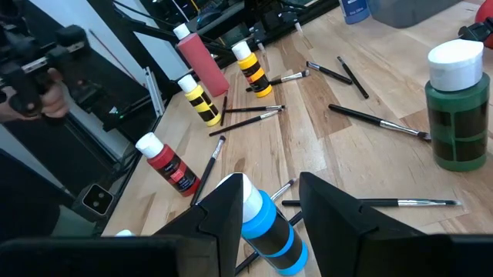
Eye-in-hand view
**Question:** With view-space z negative in front of the camera, would the green bottle near <457, 85> or the yellow bottle near <250, 68> have a z of greater magnitude? Answer the green bottle near <457, 85> or the yellow bottle near <250, 68>.
**Answer:** The yellow bottle

**Question:** In a mirror-image copy of the picture, is the yellow bottle near <250, 68> farther right than the green bottle near <457, 85>?
**Answer:** Yes

**Question:** If the green bottle near <457, 85> were mistakenly moved to exactly where the yellow bottle near <250, 68> is, would it shift to the left or right?
**Answer:** Left

